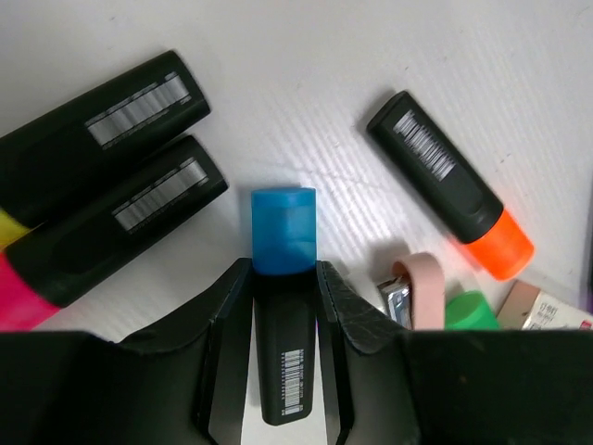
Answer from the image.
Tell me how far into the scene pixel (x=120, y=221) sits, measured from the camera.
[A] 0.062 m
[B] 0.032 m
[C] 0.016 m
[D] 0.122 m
D
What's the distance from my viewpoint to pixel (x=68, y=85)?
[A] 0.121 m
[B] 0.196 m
A
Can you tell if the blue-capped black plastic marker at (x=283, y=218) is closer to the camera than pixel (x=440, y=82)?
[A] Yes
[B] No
A
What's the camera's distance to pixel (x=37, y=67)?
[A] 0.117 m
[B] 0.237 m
A
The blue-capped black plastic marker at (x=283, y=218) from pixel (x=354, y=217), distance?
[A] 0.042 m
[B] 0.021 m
A
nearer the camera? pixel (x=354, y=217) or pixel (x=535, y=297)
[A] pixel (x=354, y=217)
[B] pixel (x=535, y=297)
A
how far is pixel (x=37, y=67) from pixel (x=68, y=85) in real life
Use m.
0.010 m
